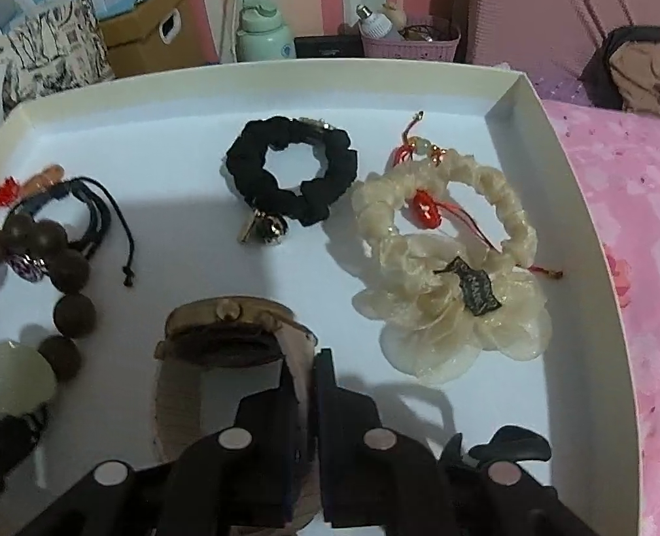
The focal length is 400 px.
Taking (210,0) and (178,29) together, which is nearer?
(178,29)

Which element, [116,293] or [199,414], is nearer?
[199,414]

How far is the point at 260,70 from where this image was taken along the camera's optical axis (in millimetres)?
197

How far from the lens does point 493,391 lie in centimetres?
13.6

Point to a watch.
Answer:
(225, 336)

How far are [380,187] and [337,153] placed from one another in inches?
1.57

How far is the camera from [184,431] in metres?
0.123

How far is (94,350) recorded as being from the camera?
0.484 feet

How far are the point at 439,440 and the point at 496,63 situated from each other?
754mm

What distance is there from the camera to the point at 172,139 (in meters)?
0.211

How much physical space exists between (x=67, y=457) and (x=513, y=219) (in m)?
0.197

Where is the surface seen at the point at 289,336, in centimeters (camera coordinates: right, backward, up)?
(-1.1, -11.0, -1.9)

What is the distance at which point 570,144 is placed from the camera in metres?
0.197

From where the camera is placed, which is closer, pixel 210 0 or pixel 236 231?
pixel 236 231

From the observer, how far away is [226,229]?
177 millimetres

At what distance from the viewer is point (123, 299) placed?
0.160 meters

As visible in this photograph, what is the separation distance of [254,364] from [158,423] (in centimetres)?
4.0

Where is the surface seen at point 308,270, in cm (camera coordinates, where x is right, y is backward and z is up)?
(-0.9, -16.5, -0.1)
